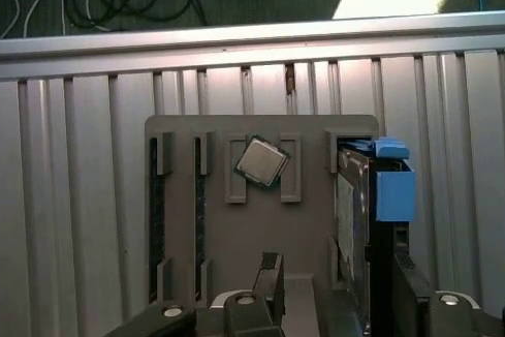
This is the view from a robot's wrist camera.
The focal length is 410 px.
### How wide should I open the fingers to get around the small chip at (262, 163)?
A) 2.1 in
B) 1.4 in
B

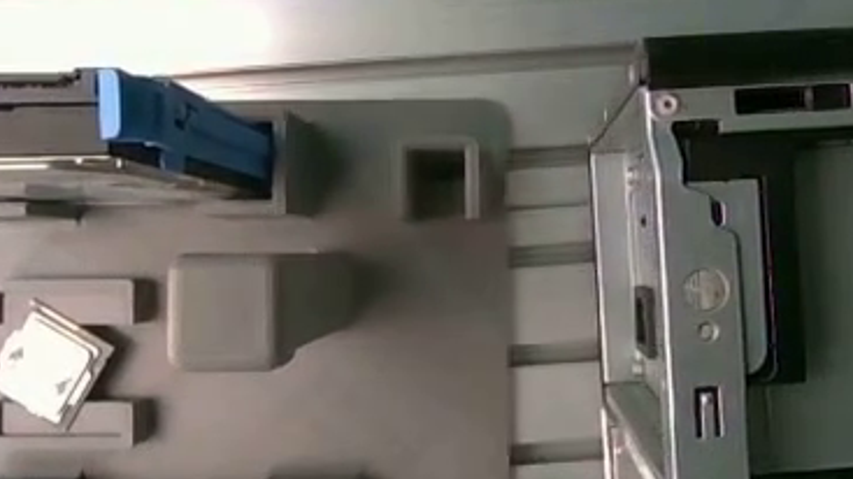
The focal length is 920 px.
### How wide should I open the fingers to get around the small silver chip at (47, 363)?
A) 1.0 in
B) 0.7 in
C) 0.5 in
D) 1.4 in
D

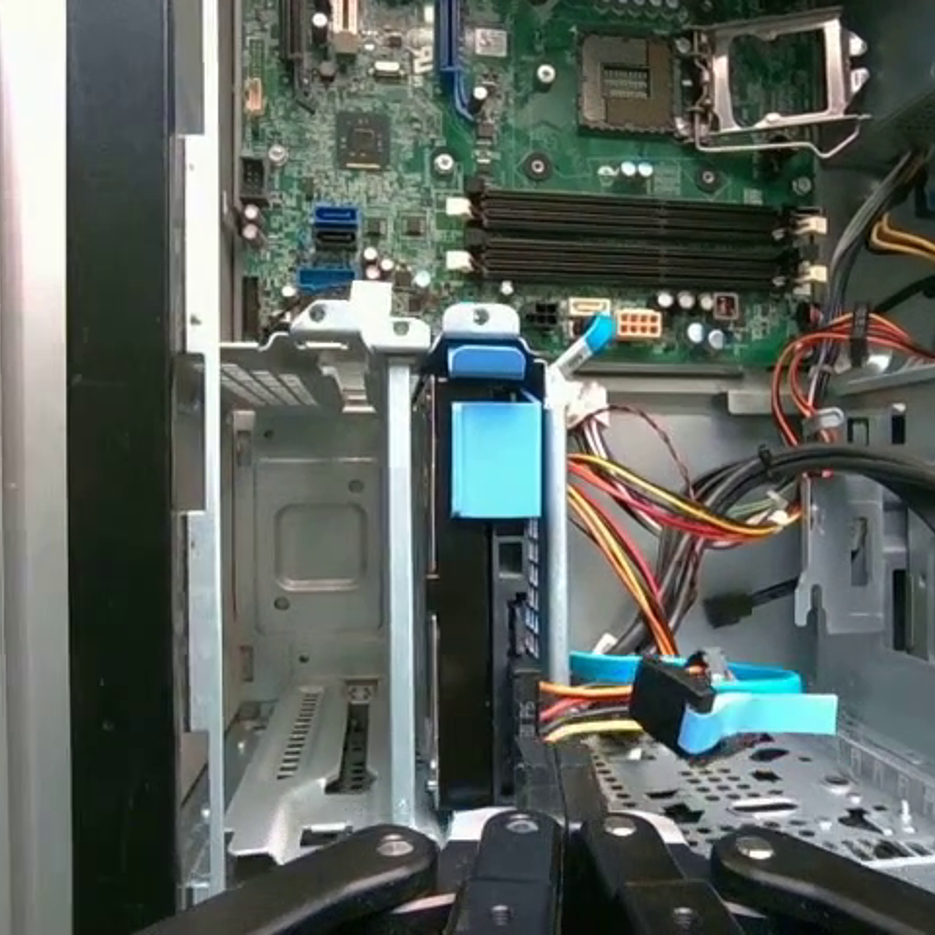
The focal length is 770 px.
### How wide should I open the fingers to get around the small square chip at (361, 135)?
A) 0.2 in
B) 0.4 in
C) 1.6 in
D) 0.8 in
D

